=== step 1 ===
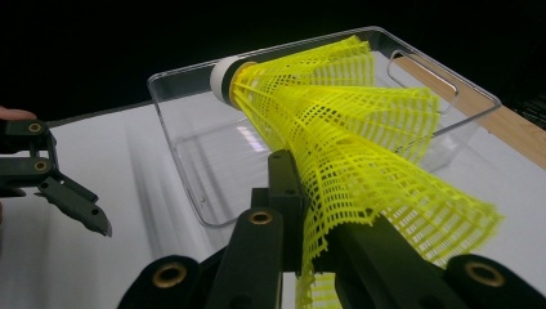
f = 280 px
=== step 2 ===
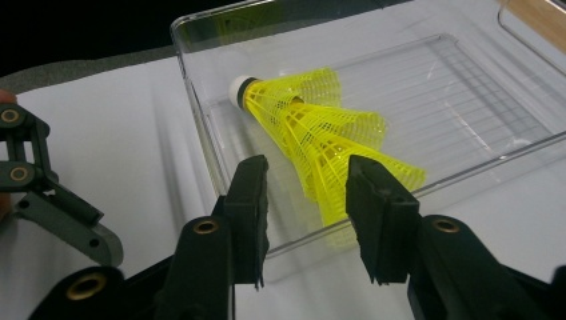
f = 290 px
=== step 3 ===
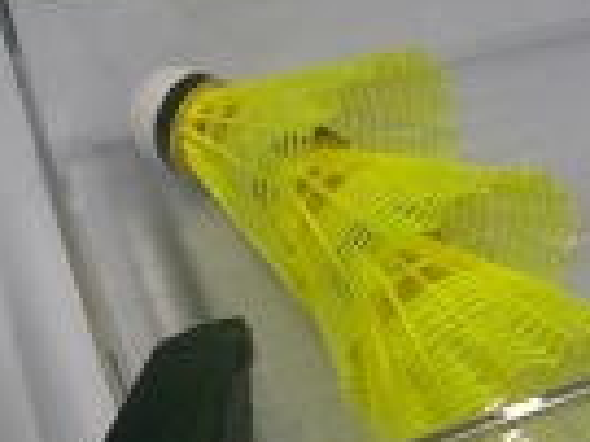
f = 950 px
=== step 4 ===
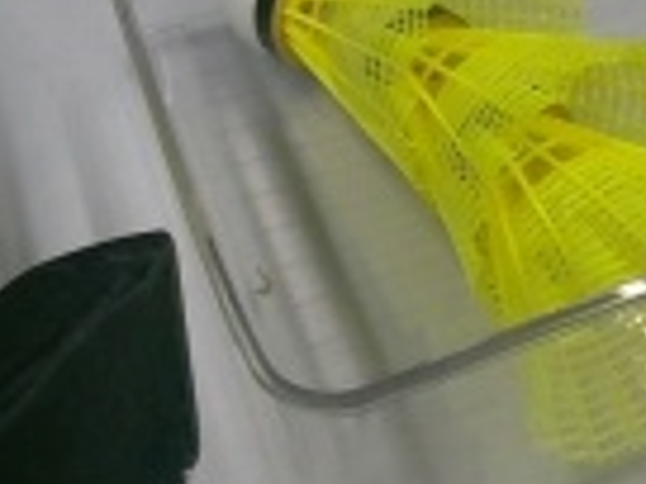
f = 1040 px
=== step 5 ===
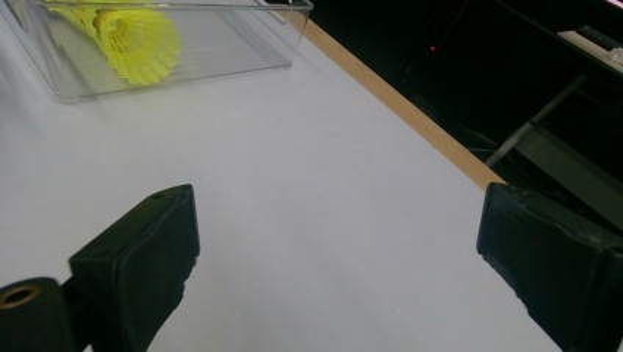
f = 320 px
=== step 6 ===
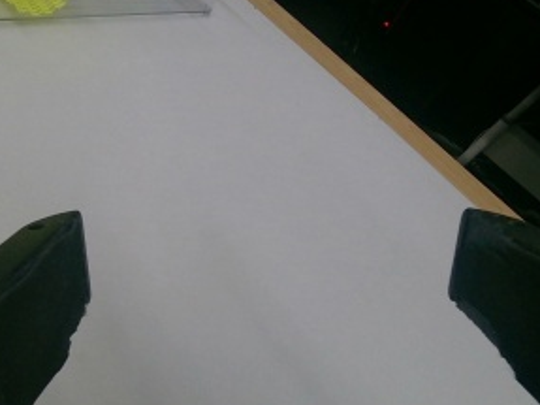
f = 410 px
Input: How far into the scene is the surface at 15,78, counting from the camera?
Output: It's roughly 24.7 centimeters from the lens.
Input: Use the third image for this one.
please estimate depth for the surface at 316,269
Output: Close to 20.2 centimeters.
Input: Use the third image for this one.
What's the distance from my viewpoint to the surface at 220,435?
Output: I'd estimate 7.7 centimeters.
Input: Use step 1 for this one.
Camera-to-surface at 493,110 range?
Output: The depth is 22.3 centimeters.
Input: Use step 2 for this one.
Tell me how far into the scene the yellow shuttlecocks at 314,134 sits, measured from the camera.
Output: Around 16.6 centimeters.
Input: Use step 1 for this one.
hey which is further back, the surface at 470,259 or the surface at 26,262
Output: I think the surface at 26,262.
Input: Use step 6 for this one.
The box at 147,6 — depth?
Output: The depth is 35.7 centimeters.
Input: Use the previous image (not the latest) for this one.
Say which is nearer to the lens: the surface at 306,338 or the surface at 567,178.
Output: Pretty sure it's the surface at 306,338.
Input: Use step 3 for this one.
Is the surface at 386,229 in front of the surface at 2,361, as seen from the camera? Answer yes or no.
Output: Yes.
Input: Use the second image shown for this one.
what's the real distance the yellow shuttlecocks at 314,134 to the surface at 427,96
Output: I get 14.2 centimeters.
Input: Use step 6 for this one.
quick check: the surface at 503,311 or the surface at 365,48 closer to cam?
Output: The surface at 503,311 is closest.
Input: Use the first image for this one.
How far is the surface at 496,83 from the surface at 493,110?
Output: Roughly 145.3 centimeters.
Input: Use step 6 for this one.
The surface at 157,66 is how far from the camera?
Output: Maybe 32.1 centimeters.
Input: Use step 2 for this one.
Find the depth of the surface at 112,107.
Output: Somewhere near 24.4 centimeters.
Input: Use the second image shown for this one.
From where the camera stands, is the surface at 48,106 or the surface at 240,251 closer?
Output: The nearer one is the surface at 240,251.
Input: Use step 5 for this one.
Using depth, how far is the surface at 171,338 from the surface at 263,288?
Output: About 5.9 centimeters apart.
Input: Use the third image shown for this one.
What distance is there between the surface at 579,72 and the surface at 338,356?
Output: About 15.9 centimeters, straight-line.
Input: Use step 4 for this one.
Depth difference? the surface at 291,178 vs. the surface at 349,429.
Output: My estimate is 11.0 centimeters.
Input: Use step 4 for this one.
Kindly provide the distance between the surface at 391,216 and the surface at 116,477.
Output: Best guess: 16.4 centimeters.
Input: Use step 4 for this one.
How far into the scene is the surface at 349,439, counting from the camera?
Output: Close to 14.3 centimeters.
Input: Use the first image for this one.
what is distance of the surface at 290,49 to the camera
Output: 28.7 centimeters or so.
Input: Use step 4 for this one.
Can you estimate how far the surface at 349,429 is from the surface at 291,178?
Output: They're about 11.7 centimeters apart.
